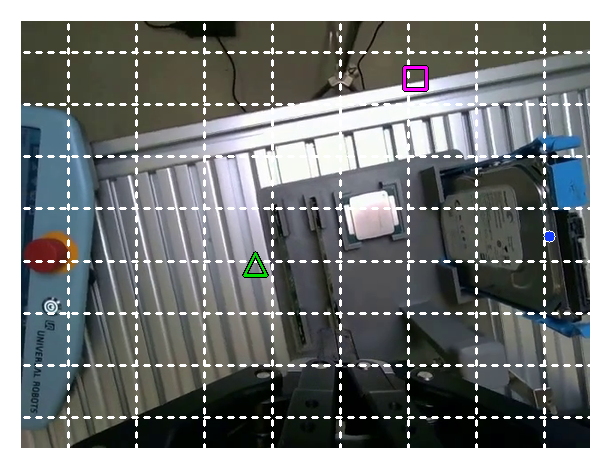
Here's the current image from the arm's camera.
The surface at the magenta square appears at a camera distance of forty-six inches.
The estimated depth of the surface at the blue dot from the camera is eight inches.
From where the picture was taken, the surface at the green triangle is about fourteen inches away.
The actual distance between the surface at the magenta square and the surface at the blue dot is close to forty-four inches.
